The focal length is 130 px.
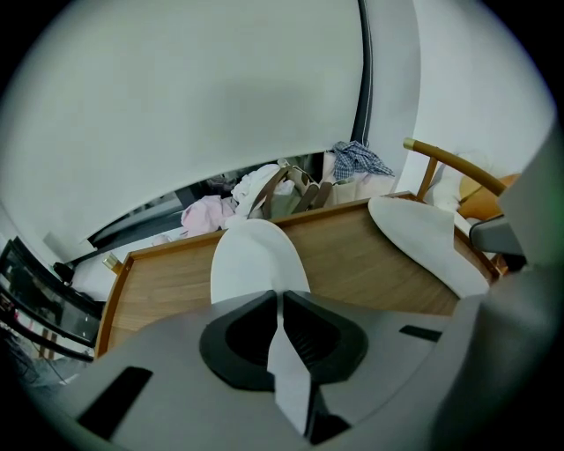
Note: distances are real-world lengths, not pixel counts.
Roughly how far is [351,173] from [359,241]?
45.6cm

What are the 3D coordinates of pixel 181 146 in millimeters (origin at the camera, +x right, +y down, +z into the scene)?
(-354, -290, 371)

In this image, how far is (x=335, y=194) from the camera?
0.391 metres

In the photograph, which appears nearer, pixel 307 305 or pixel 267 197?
pixel 307 305

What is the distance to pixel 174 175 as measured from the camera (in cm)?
42.6

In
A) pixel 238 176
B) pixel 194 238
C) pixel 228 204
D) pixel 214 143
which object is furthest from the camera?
pixel 238 176

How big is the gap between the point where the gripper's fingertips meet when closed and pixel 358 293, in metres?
0.087

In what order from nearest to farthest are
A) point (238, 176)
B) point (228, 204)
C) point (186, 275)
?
1. point (186, 275)
2. point (228, 204)
3. point (238, 176)

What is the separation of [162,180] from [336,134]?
2.659 feet

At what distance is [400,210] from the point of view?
0.180 m

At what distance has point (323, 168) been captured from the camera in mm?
638

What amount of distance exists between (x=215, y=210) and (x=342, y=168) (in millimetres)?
582

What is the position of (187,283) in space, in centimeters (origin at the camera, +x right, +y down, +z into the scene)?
(-11.9, 7.4, 14.4)

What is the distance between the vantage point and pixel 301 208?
407mm

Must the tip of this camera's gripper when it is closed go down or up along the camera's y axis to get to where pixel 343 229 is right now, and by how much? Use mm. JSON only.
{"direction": "up", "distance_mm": 49}

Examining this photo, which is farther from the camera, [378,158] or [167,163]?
[378,158]

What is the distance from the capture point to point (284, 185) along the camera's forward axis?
0.461 meters

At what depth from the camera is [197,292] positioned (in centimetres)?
13.7

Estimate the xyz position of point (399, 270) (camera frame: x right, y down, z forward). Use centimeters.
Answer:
(16.4, 6.0, 13.8)

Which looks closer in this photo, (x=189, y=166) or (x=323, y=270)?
(x=323, y=270)

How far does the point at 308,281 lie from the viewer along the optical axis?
5.66 inches

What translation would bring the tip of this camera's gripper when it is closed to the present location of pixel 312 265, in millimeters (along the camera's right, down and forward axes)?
(33, -5, 48)

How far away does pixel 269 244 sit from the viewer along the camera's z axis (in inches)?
5.89

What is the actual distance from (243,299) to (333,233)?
155 millimetres

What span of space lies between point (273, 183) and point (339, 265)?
0.361m

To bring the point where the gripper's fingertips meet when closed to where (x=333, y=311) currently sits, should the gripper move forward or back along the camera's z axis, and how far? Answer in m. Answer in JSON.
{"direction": "back", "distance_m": 0.044}

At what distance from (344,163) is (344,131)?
0.222 meters
